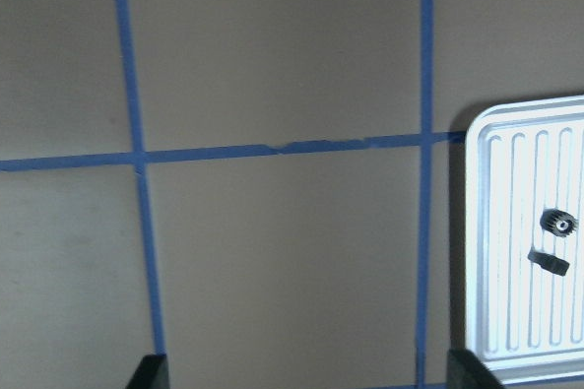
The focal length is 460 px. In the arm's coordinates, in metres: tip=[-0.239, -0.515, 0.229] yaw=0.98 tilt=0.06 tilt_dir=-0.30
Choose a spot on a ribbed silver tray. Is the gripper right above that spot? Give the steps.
Ribbed silver tray: at (523, 146)
Going straight down, the gripper lands at: (280, 218)
Gap right in the image ≈ 0.208 m
Gap up in the image ≈ 0.058 m
Image right, in the arm's axes = (cos(yaw), sin(yaw)) = (cos(0.98), sin(0.98)) = (0.557, 0.830)
Image up, in the arm's axes = (-sin(yaw), cos(yaw)) = (-0.830, 0.557)
Move = gap right × image right + gap up × image up = 0.208 × (0.557, 0.830) + 0.058 × (-0.830, 0.557) = (0.068, 0.205) m
New position = tip + move = (-0.239, -0.515) + (0.068, 0.205) = (-0.171, -0.310) m
Length of the move = √(0.068² + 0.205²) = 0.216 m
Lined up (within 0.02 m)? 0.216 ≥ 0.02, so no
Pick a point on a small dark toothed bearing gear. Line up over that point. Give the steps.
Small dark toothed bearing gear: at (556, 222)
Going straight down, the gripper lands at: (280, 218)
Gap right in the image ≈ 0.238 m
Gap up in the image ≈ -0.008 m
Image right, in the arm's axes = (cos(yaw), sin(yaw)) = (cos(0.98), sin(0.98)) = (0.557, 0.830)
Image up, in the arm's axes = (-sin(yaw), cos(yaw)) = (-0.830, 0.557)
Move = gap right × image right + gap up × image up = 0.238 × (0.557, 0.830) + (-0.008) × (-0.830, 0.557) = (0.139, 0.193) m
New position = tip + move = (-0.239, -0.515) + (0.139, 0.193) = (-0.100, -0.322) m
Length of the move = √(0.139² + 0.193²) = 0.238 m
Lined up already (within 0.02 m)? 0.238 ≥ 0.02, so no
